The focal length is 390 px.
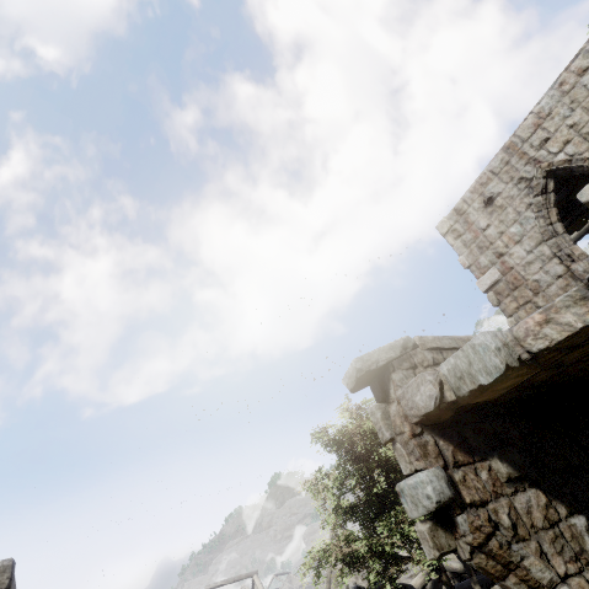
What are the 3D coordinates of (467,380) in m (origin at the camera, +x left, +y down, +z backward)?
(-1.89, 0.92, -4.41)

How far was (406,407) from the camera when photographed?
4911mm

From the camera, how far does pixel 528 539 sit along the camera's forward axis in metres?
4.49

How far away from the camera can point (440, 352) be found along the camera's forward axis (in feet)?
19.3

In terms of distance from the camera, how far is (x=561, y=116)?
848 centimetres

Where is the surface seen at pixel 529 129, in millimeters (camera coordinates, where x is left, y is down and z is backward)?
(-5529, -3910, -9105)

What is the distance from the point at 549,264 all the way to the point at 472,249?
2020mm

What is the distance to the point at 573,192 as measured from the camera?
10605mm

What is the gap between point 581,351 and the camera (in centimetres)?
456

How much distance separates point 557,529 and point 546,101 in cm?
856

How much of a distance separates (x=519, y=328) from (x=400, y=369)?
1616mm

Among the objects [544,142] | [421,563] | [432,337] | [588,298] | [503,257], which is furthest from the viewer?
[421,563]

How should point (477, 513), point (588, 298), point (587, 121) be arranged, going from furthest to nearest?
point (587, 121) → point (477, 513) → point (588, 298)

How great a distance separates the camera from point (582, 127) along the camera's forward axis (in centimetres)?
814

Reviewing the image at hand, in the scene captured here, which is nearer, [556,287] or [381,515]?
[556,287]

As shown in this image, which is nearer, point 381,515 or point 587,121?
point 587,121

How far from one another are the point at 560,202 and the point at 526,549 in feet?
31.7

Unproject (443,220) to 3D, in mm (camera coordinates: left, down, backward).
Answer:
(-4316, -2182, -11391)

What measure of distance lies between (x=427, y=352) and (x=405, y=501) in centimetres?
201

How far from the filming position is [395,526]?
11.5 meters

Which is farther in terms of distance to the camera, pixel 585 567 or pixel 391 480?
pixel 391 480

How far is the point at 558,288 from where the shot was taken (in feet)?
28.7

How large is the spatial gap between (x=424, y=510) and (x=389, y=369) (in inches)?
64.2
